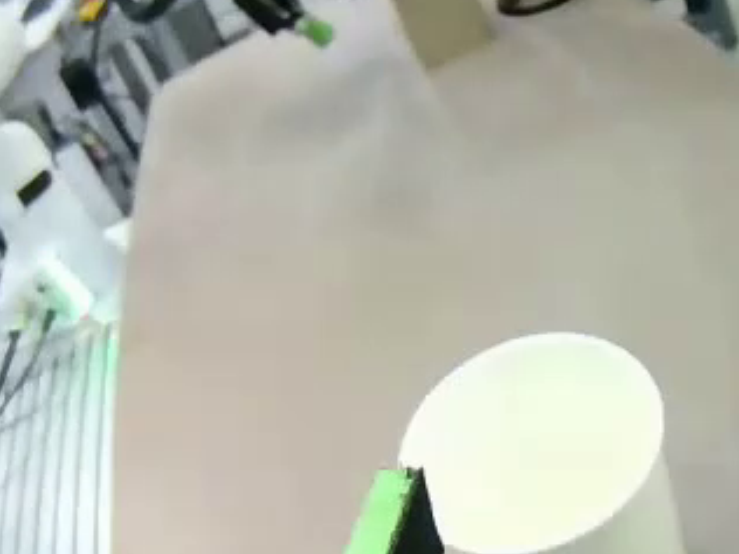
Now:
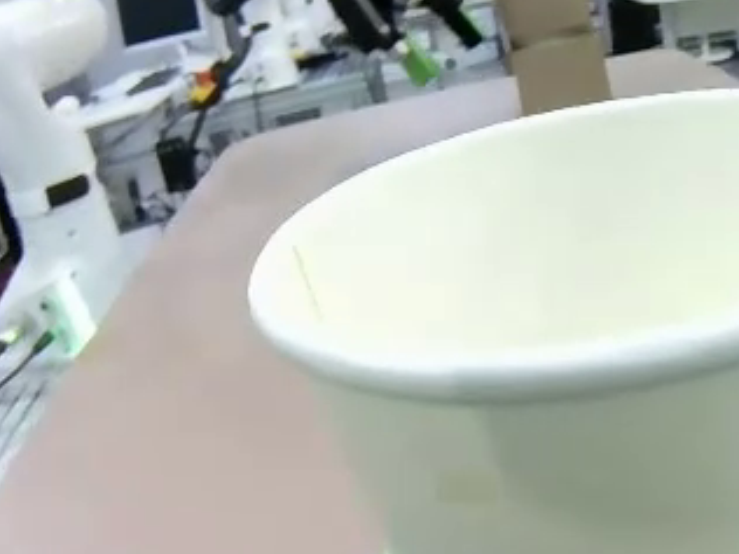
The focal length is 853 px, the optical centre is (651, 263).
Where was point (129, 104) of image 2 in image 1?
[28, 39]
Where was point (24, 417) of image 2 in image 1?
[54, 388]
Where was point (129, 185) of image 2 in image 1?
[40, 113]
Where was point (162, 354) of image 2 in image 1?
[188, 330]
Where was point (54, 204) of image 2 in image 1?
[27, 203]
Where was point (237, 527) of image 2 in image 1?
[304, 457]
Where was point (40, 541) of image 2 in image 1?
[167, 506]
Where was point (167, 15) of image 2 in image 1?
out of view
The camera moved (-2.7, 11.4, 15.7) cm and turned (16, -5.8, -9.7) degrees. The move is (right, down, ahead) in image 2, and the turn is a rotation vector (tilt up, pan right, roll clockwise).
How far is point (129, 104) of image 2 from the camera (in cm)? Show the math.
Same point in image 1: (28, 39)
Lens distortion: too large to triangulate
Depth ≈ 216.6 cm
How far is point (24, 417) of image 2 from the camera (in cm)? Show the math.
Same point in image 1: (54, 388)
Lens distortion: too large to triangulate
Depth ≈ 68.6 cm
